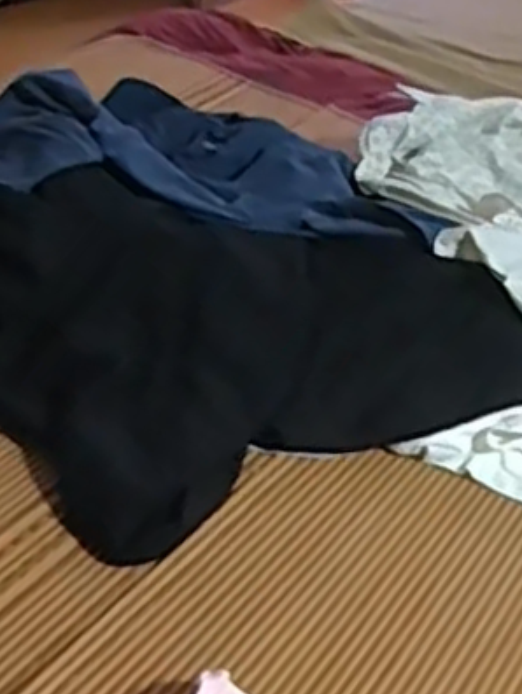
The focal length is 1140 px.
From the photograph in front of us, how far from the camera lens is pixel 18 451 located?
2.600 ft

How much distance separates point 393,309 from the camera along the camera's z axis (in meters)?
0.901

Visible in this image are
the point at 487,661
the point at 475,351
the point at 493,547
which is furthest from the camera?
the point at 475,351

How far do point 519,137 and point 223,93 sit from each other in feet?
1.157

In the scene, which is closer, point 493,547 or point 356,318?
point 493,547

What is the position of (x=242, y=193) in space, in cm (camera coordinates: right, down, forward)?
(-1.8, -14.6, 107.8)

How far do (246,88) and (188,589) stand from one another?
31.51 inches

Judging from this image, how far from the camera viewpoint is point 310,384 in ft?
2.750

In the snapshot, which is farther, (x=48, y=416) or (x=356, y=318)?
(x=356, y=318)

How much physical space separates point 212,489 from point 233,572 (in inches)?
2.59

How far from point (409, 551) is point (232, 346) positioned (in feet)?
0.637

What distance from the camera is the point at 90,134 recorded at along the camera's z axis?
99.9cm

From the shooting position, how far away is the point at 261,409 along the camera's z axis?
81.8 cm

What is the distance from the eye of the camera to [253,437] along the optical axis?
80.6 centimetres

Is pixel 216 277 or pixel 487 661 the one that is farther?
pixel 216 277

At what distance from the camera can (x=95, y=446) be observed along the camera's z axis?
761 mm

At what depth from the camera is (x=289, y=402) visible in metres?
0.826

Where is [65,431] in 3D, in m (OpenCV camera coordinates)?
(-0.130, 0.056, 0.771)

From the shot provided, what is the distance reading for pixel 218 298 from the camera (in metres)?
0.873

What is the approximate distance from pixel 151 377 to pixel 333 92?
72.8 centimetres

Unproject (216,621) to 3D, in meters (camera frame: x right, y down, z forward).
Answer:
(-0.026, 0.158, 0.688)

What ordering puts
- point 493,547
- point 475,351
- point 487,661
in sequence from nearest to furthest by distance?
1. point 487,661
2. point 493,547
3. point 475,351

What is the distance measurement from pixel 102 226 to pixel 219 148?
0.264m
